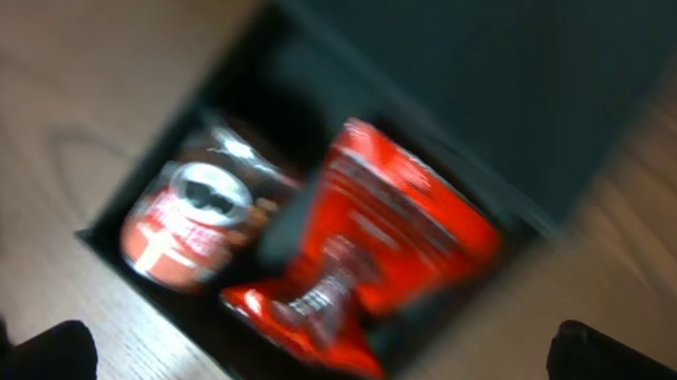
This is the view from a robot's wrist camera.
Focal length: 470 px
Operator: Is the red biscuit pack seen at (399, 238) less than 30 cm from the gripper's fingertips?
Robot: Yes.
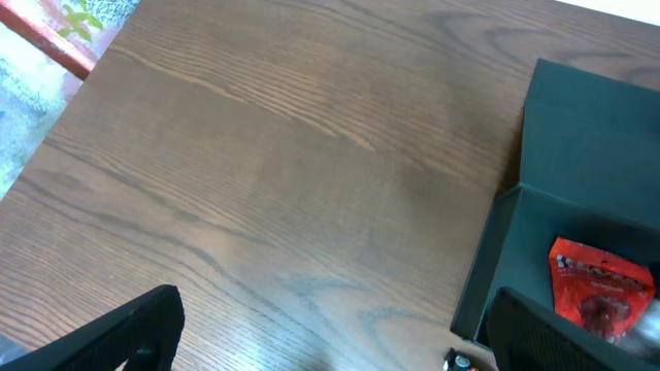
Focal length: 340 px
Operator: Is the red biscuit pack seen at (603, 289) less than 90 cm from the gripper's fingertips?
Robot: Yes.
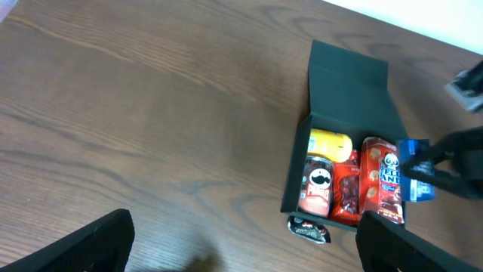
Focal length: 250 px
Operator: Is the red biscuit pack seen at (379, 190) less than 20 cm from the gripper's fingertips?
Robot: No.
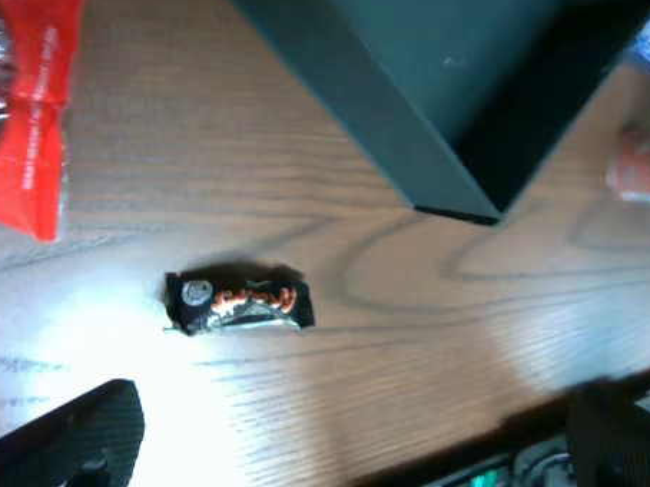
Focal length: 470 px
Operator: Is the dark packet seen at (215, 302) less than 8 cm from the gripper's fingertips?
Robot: No.
